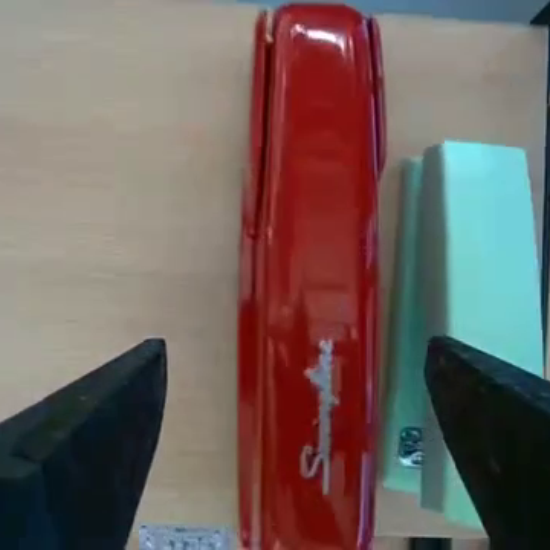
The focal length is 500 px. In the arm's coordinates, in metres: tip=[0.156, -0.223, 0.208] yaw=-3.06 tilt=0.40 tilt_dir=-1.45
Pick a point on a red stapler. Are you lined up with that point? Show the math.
Red stapler: at (307, 315)
Going straight down, the gripper lands at: (300, 345)
Error right in the image ≈ 0.002 m
Error up in the image ≈ 0.009 m
Image right, in the arm's axes = (cos(yaw), sin(yaw)) = (cos(-3.06), sin(-3.06)) = (-0.997, -0.082)
Image up, in the arm's axes = (-sin(yaw), cos(yaw)) = (0.082, -0.997)
Move = error right · image right + error up · image up = 0.002 · (-0.997, -0.082) + 0.009 · (0.082, -0.997) = (-0.001, -0.009) m
Goal = tip + move = (0.156, -0.223) + (-0.001, -0.009) = (0.155, -0.232) m
Distance to move = √((-0.001)² + (-0.009)²) = 0.009 m
Lined up (within 0.02 m)? 0.009 < 0.02, so yes
